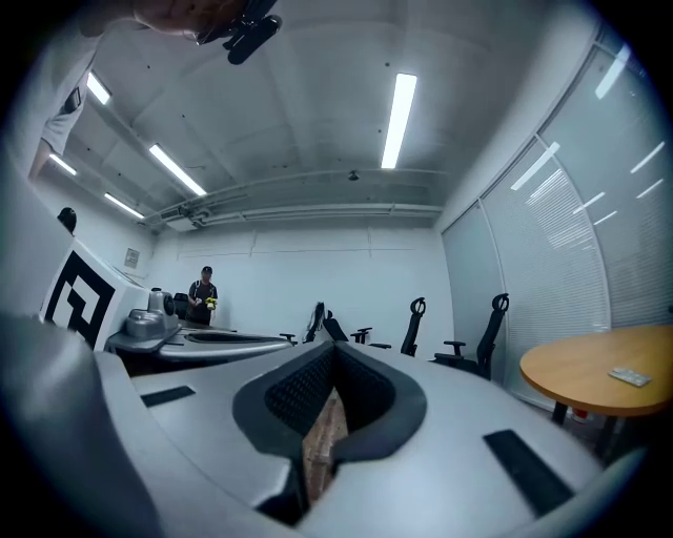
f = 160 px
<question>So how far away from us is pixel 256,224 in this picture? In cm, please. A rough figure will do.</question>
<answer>Depth: 325 centimeters.</answer>
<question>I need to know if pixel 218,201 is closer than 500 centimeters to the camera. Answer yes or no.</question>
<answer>yes</answer>
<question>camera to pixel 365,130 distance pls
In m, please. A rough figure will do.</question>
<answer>I'd estimate 2.04 meters.</answer>
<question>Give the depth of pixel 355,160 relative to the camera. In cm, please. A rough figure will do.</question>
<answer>About 260 centimeters.</answer>
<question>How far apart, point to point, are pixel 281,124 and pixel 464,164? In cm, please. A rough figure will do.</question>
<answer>About 280 centimeters.</answer>
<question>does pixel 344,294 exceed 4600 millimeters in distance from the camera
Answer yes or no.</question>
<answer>no</answer>
